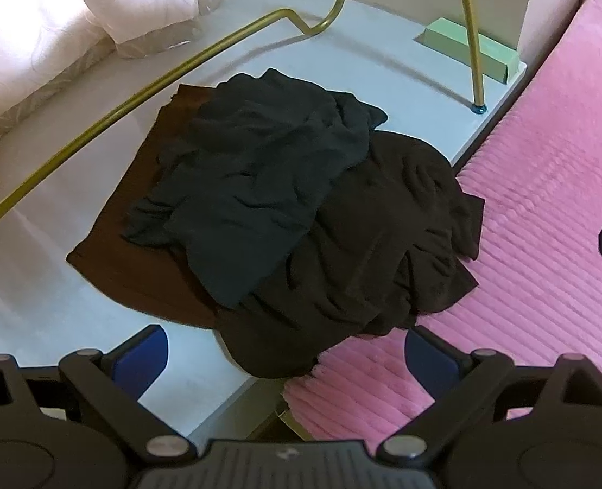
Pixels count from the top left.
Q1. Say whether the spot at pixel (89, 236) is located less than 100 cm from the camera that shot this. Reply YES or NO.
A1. YES

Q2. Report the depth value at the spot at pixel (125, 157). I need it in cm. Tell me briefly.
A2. Looks like 65.2 cm.

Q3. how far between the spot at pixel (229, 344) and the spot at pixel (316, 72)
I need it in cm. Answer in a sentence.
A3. They're about 53.6 cm apart.

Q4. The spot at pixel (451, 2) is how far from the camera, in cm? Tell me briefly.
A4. Depth: 70.4 cm.

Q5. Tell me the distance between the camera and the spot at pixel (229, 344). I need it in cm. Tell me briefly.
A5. Somewhere near 45.9 cm.

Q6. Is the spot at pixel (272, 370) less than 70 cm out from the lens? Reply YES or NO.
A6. YES

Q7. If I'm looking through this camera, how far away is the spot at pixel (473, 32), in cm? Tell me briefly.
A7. 54.9 cm, roughly.

